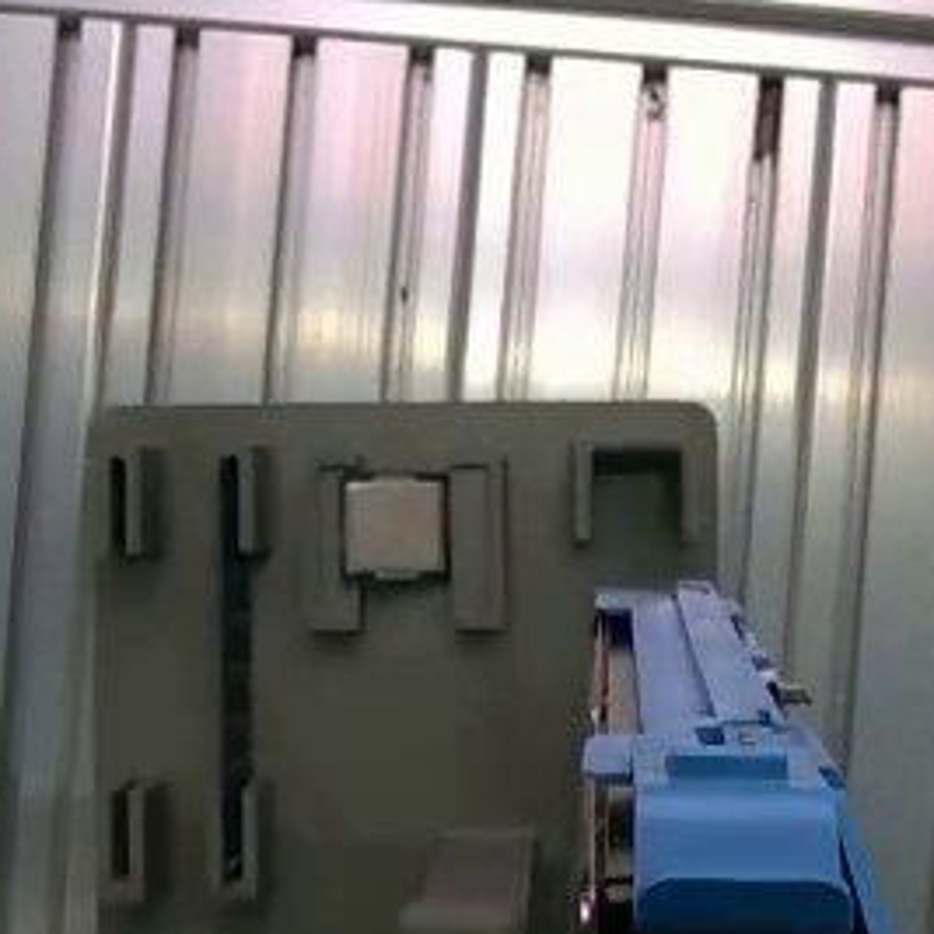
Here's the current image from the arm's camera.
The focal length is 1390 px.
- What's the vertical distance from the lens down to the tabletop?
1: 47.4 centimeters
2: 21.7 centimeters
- 1
